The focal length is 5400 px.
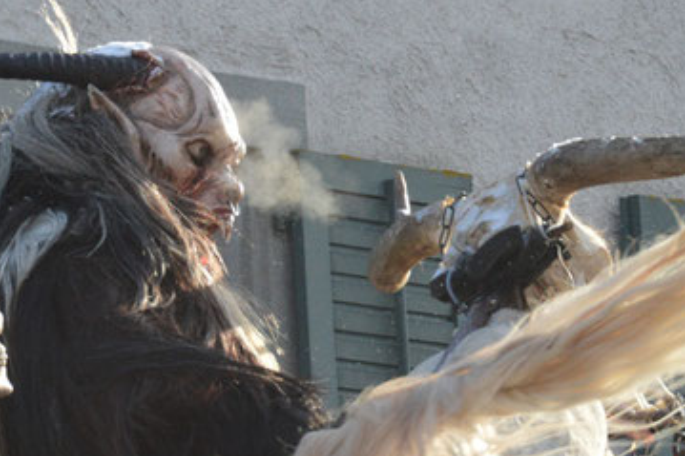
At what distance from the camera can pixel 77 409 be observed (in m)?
6.47

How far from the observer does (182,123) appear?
7.22 m

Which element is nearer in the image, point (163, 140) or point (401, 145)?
point (163, 140)

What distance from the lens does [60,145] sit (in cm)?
701

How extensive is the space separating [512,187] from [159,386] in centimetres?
184

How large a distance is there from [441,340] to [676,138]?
14.7ft

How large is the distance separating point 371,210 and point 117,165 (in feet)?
17.0

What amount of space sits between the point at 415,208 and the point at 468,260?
404 centimetres

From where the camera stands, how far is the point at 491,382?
19.5 ft

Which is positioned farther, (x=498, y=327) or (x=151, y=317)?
(x=498, y=327)

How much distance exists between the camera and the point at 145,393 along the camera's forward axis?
251 inches

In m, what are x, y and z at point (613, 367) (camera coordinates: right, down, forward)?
(0.29, 0.15, 5.88)

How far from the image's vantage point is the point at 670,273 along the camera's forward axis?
5.89m

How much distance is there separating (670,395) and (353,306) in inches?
215

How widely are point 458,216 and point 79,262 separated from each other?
5.35ft

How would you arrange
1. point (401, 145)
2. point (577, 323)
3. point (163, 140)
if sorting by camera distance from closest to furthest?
point (577, 323) → point (163, 140) → point (401, 145)

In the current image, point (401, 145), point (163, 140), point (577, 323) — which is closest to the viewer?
point (577, 323)

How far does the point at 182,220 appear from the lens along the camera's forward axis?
273 inches

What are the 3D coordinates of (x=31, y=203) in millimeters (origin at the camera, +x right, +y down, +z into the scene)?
(-397, -32, 6901)

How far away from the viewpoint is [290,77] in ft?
40.2

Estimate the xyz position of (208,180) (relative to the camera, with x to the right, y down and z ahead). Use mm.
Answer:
(-178, -64, 7213)

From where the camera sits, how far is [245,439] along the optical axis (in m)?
6.34
